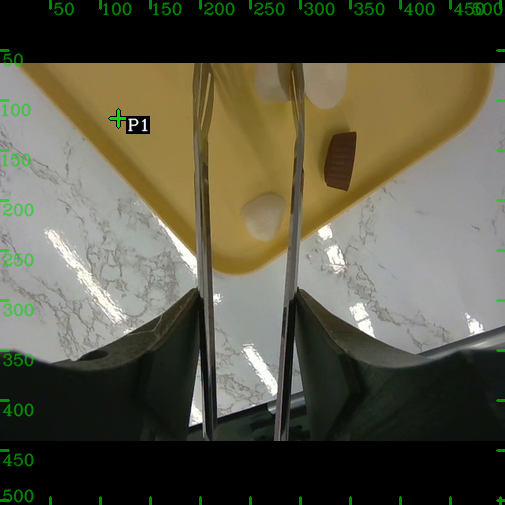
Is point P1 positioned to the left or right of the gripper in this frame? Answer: Left
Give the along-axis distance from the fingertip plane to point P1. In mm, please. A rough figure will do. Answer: Roughly 118 mm
